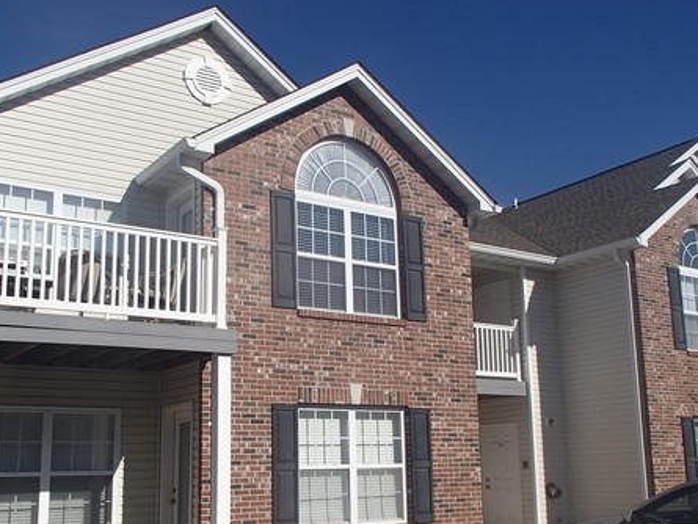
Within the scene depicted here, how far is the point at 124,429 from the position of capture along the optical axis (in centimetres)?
1213

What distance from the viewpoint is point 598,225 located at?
60.8 feet

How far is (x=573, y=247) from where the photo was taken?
1803 cm

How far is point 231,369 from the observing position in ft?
36.8

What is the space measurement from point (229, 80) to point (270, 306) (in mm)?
4546

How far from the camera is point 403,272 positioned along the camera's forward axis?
13329 millimetres

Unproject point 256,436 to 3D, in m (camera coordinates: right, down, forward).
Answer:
(-1.22, 2.31, 11.36)

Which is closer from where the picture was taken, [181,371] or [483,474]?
[181,371]

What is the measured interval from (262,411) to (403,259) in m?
3.40

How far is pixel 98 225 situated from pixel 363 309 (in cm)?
443

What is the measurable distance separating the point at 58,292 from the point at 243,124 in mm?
3384

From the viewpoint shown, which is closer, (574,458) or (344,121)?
(344,121)

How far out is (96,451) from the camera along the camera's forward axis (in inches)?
469

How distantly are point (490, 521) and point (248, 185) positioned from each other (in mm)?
9616

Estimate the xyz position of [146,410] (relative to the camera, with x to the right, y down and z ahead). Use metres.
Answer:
(-2.91, 2.13, 12.40)

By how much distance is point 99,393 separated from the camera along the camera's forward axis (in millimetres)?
12070

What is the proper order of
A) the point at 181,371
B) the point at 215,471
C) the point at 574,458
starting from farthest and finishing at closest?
the point at 574,458
the point at 181,371
the point at 215,471

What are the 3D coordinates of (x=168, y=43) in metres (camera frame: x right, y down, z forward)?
(-2.87, -3.48, 14.04)

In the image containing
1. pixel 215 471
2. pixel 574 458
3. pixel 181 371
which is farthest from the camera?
pixel 574 458

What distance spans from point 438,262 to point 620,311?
513cm

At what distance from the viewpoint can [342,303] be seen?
12720 millimetres

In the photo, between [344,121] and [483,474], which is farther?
[483,474]

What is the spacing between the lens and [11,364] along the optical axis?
453 inches
